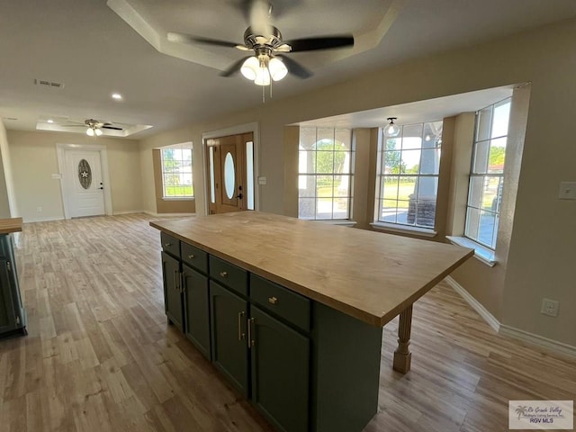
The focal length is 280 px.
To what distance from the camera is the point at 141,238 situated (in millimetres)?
5480

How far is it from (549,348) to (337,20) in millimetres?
2926

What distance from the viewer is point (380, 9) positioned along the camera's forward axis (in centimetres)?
192

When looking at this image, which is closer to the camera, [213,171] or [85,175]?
[213,171]

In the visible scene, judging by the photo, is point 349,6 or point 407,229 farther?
point 407,229

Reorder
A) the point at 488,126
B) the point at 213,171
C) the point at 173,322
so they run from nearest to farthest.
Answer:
the point at 173,322 < the point at 488,126 < the point at 213,171

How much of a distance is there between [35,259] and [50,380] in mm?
3299

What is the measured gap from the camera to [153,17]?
201 centimetres

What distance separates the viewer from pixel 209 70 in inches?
110

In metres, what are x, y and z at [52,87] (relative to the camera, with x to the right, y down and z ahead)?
(-2.81, -1.53, 3.30)

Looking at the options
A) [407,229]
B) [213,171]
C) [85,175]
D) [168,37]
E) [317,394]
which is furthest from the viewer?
[85,175]

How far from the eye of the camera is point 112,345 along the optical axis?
213 centimetres

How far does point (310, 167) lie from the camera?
421 centimetres

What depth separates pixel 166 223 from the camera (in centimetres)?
224

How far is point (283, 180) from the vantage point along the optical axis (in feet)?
13.2

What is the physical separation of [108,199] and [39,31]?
23.2ft

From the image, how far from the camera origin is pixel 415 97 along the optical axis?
259 cm

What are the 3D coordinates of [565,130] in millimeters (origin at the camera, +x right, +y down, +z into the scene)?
(1916, -593, 1906)

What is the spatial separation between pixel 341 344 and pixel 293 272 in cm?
37

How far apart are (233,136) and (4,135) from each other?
16.8 ft

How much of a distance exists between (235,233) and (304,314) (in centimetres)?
99

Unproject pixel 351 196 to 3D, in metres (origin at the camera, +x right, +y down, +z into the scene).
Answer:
(0.99, -0.30, 4.30)

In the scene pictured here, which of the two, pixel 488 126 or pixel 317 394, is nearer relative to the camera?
pixel 317 394
